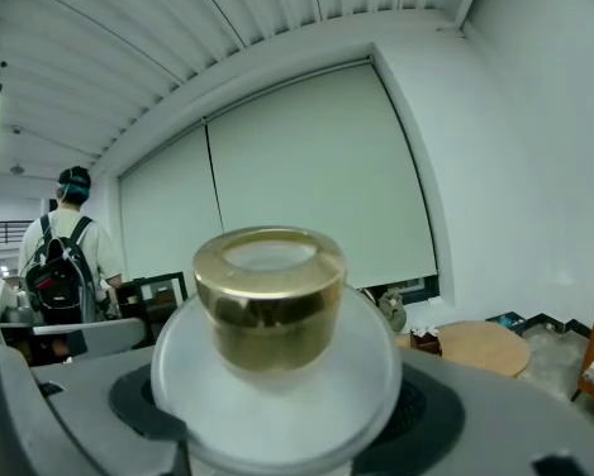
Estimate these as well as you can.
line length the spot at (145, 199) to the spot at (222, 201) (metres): 1.26
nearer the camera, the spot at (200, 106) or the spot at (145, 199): spot at (200, 106)
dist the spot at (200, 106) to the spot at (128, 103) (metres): 0.91
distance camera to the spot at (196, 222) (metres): 1.81
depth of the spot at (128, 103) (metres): 1.41
